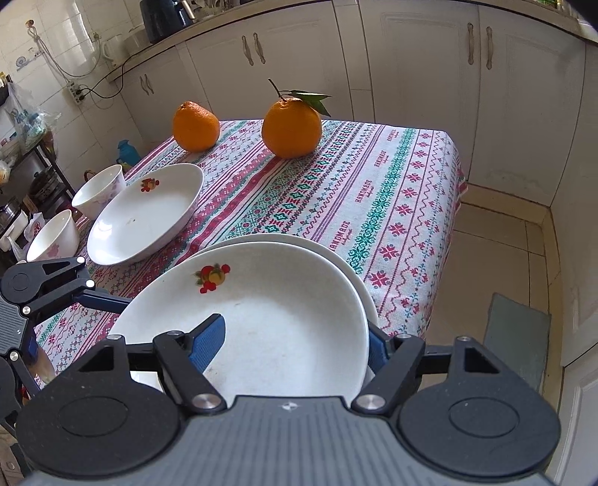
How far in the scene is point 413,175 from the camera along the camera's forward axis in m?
0.286

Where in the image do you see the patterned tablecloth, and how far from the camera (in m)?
[374, 186], 0.291 m

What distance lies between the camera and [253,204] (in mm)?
315

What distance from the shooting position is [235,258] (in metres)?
0.188

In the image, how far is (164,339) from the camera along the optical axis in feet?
0.288

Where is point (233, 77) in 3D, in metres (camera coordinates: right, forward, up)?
(-0.250, 1.051, 0.804)

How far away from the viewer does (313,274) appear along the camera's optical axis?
15.9cm

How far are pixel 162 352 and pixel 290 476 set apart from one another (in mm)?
59

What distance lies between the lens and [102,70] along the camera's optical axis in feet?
4.096

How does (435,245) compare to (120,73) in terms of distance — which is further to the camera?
(120,73)

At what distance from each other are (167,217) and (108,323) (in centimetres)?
16.0

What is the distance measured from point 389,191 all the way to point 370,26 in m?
0.774

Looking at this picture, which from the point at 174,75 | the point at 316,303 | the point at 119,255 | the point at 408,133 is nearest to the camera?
the point at 316,303

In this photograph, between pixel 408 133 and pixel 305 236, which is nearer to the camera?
pixel 305 236

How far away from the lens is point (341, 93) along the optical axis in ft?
2.962

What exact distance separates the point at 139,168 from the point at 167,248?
30.5 centimetres

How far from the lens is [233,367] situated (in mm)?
152

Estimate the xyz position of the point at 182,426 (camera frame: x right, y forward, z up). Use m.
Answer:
(-0.023, 0.048, -0.036)
